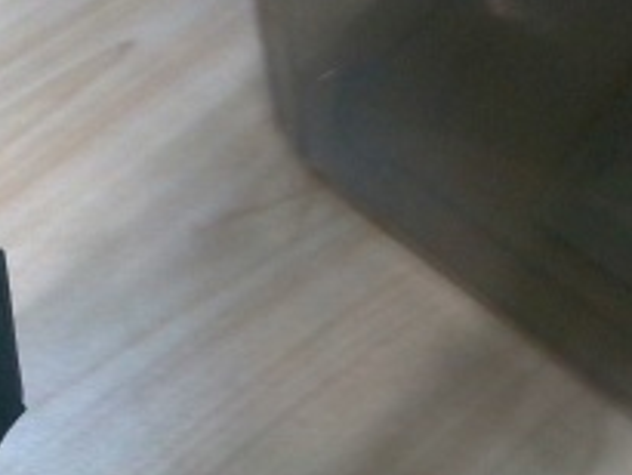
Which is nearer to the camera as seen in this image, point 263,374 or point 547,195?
point 263,374

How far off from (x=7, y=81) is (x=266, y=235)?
84 millimetres

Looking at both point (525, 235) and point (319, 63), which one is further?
point (319, 63)

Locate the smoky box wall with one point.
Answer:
(581, 118)

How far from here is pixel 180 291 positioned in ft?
0.50

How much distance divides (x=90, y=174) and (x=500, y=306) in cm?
10.5

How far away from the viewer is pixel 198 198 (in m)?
0.16

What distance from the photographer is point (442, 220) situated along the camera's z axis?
0.543 feet

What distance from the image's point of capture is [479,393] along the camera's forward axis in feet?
0.48

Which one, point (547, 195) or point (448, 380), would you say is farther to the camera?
point (547, 195)

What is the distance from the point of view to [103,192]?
6.45 inches

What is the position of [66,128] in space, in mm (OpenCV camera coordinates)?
(-65, -28, 172)

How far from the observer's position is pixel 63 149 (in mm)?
169

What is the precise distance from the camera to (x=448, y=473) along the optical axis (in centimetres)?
13.9

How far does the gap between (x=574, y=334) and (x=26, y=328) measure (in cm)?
12.4

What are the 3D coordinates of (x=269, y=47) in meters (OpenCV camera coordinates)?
(-0.013, -0.053, 0.188)

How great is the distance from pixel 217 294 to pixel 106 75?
0.236ft

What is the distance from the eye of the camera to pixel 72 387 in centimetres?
14.2
